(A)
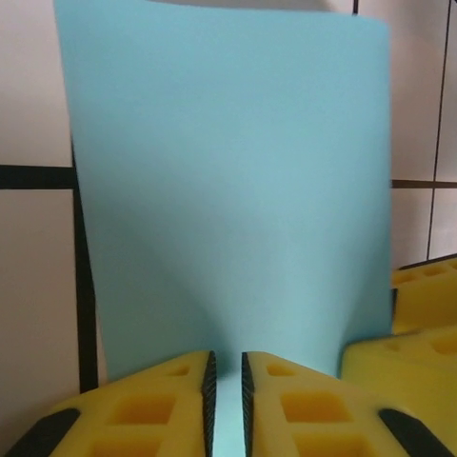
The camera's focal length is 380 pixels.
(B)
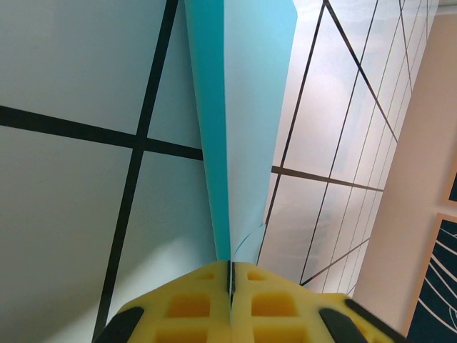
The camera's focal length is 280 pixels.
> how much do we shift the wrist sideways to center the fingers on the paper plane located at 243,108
right: 0.5 centimetres
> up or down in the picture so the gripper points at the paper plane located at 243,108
up
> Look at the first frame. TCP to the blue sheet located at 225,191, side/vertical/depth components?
left: 0.1 centimetres; up: 3.9 centimetres; forward: 2.2 centimetres
